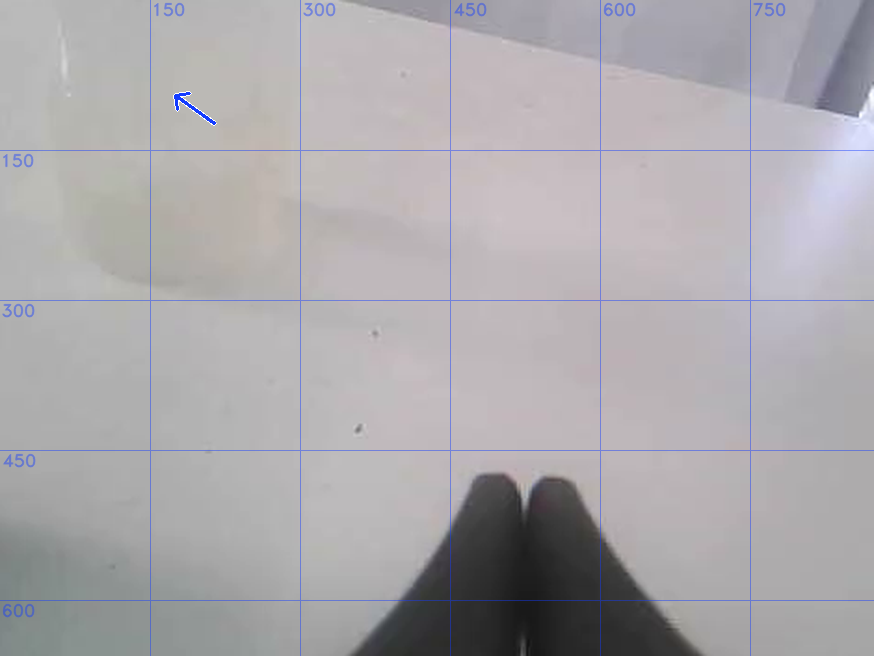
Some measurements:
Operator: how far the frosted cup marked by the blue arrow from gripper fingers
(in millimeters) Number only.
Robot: 268
